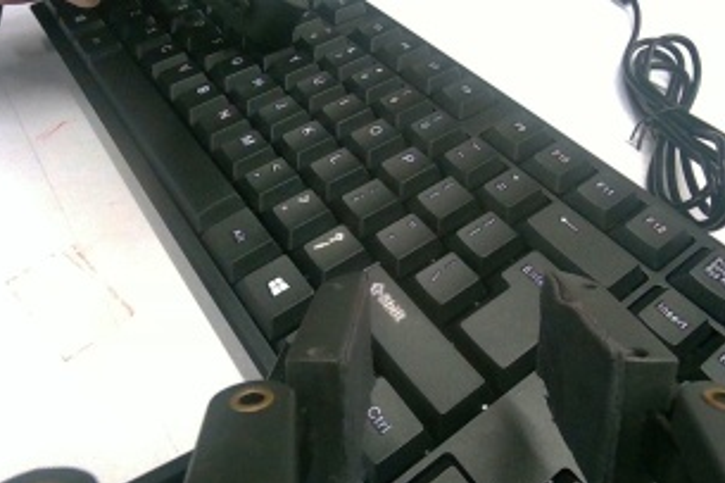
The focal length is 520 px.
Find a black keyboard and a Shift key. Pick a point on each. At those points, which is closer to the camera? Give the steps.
Black keyboard: at (331, 158), depth: about 17.1 cm
Shift key: at (440, 386), depth: about 12.5 cm
Depths: 12.5 < 17.1
Closer: Shift key
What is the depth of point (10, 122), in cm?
21.7
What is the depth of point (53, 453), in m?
0.135
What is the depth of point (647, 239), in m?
0.148
